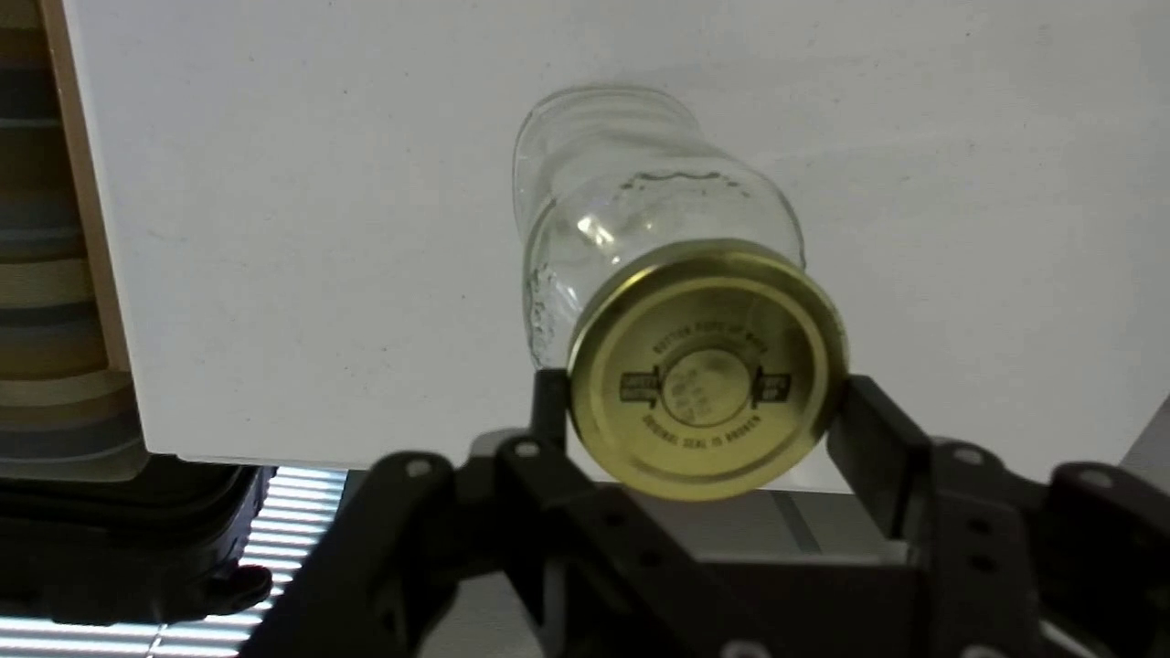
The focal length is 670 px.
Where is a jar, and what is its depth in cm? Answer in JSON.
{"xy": [680, 313], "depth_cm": 15.1}
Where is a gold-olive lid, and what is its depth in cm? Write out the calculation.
Pixel: (708, 359)
Opposite edges: (569, 369), (846, 369)
Span in pixels = 846 - 569 = 277 px
Actual span: about 6.5 cm
Distance from the camera = focal length * actual span / span in pixels = 670 * 6.5 / 277 = 15.7 cm
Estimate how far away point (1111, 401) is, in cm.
42.1
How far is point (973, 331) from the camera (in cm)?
38.2
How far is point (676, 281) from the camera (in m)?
0.147
